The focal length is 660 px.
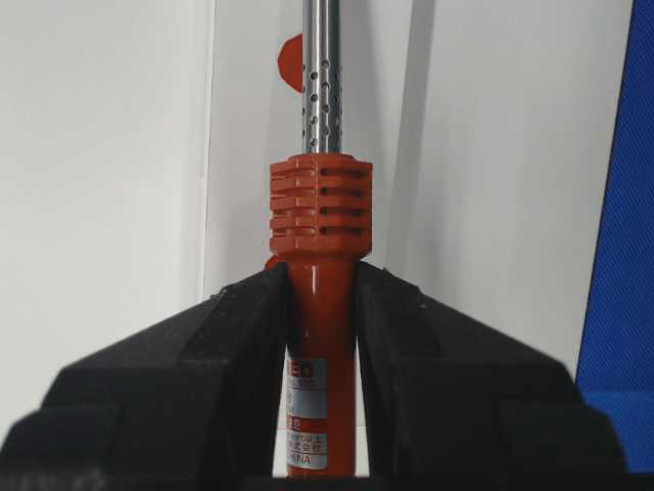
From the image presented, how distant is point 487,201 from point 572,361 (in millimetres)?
74

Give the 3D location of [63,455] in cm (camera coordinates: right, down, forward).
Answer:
(-2.6, 2.0, 6.7)

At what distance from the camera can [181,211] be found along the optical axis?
0.203 meters

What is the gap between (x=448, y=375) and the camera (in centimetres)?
8.1

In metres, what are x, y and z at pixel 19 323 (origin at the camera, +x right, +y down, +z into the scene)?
(-0.092, 0.021, 0.202)

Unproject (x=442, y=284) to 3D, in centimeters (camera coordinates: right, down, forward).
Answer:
(4.2, 1.0, 23.2)

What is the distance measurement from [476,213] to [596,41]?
71 mm

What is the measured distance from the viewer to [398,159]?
218mm

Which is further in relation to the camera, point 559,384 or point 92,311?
point 92,311

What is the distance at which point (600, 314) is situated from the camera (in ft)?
0.845

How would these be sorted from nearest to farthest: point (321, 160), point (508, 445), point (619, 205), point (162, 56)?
point (508, 445), point (321, 160), point (162, 56), point (619, 205)

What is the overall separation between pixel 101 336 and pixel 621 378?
0.656ft

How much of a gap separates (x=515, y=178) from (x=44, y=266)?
0.156 metres

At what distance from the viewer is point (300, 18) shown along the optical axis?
0.606 feet

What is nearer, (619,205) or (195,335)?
(195,335)

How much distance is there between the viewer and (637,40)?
0.766 ft

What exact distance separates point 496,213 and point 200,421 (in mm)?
178

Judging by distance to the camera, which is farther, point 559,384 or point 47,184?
point 47,184

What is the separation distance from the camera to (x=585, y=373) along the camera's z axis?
0.262m

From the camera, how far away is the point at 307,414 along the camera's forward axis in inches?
5.97

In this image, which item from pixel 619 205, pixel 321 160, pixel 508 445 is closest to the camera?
pixel 508 445

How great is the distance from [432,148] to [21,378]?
0.150m

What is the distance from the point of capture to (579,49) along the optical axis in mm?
225
